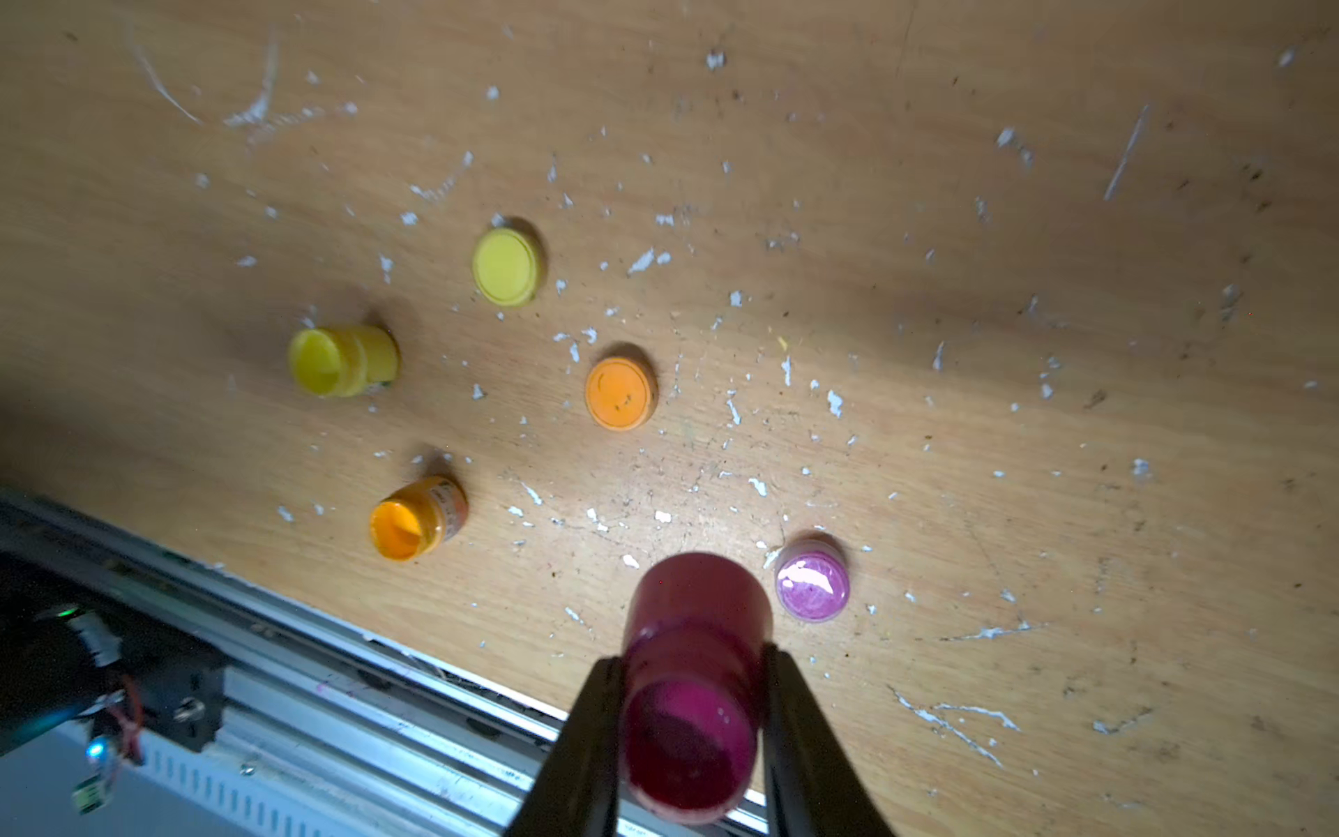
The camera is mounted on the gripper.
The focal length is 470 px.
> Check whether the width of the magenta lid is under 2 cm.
no
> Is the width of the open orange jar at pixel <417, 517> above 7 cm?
no
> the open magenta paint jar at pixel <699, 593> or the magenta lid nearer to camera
open magenta paint jar
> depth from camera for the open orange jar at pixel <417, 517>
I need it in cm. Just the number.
22.4
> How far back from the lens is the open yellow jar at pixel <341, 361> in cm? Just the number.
21.8
